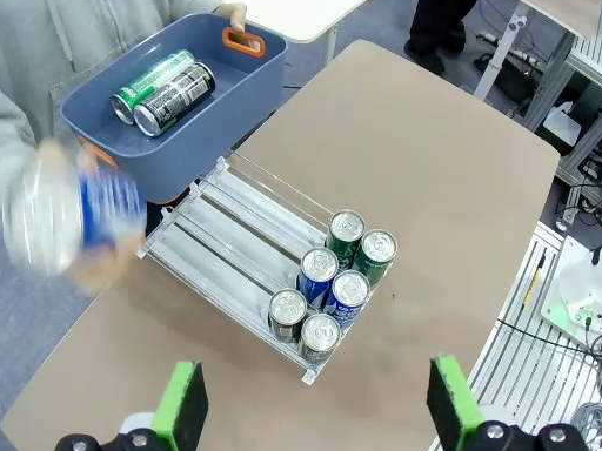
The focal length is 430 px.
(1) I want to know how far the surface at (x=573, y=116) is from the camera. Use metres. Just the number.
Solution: 1.838
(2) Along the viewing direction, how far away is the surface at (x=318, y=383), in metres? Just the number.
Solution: 0.635
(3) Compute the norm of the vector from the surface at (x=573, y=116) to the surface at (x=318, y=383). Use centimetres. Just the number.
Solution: 201.2
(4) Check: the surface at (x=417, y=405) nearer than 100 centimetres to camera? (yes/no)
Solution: yes
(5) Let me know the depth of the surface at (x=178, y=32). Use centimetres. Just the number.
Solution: 59.3
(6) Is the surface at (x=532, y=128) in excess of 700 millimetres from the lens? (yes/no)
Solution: yes
